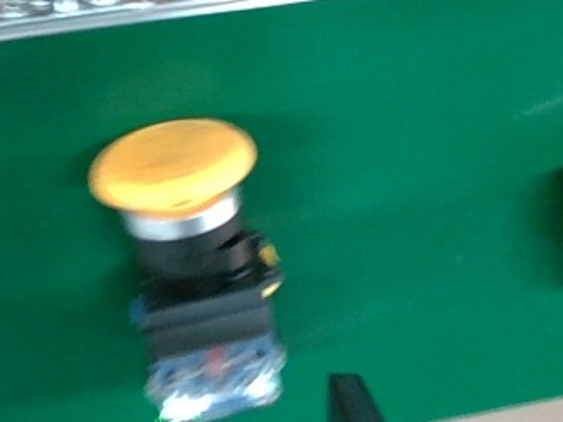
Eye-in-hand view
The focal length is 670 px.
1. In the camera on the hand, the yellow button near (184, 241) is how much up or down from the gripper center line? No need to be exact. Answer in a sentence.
In the tool frame, the up-or-down offset from the tool line to the yellow button near (184, 241) is 4 centimeters up.
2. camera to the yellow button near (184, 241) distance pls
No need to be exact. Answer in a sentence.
From the viewpoint of this photo, the yellow button near (184, 241) is 18 centimeters away.
